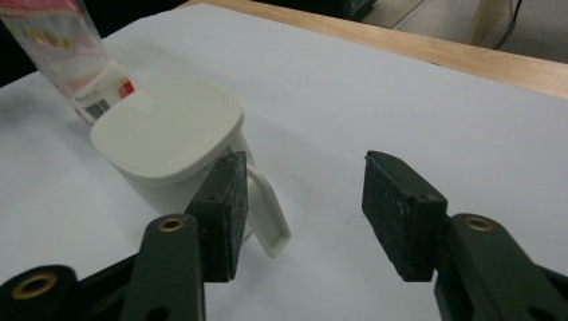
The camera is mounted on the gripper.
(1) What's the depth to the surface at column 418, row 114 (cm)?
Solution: ~29.4 centimeters
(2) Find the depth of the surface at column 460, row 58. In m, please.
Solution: ~0.377 meters
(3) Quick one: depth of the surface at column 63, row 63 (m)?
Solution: ~0.274 meters
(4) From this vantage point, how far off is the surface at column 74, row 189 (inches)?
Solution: ~12.0 inches
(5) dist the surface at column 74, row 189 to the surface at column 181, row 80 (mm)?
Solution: ~202 millimeters
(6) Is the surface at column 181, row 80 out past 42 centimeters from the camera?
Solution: No
